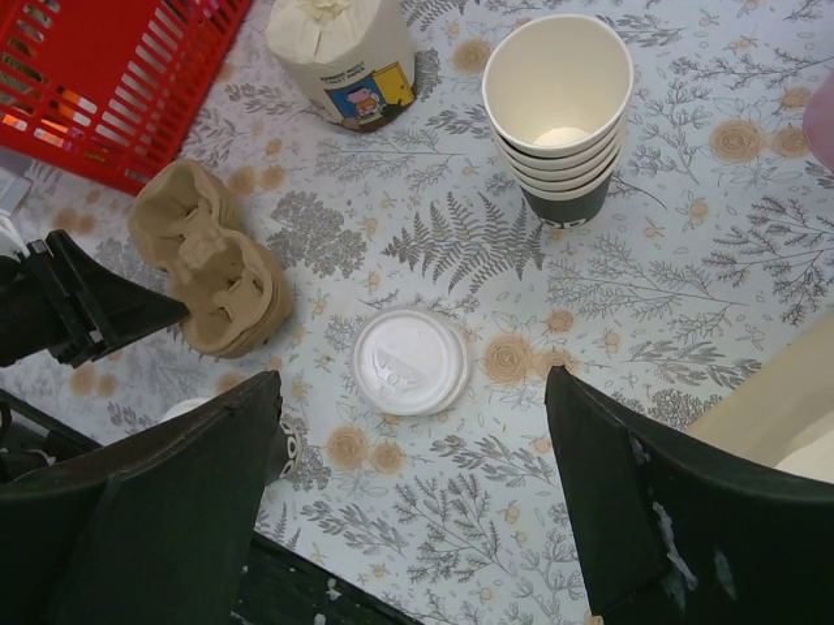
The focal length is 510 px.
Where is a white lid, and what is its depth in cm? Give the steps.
Position in the image: (409, 358)
Edge pixels: (353, 348), (467, 377)
Span in the image = sqrt((467 - 353)**2 + (377 - 348)**2) = 118 px
Actual span ~ 10.1 cm
Distance = focal length * actual span / span in the image = 510 * 10.1 / 118 = 43.7 cm
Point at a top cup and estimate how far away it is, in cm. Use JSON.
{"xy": [560, 77], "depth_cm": 33.0}
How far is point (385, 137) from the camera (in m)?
0.536
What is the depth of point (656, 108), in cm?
45.2
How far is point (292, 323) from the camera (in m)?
0.527
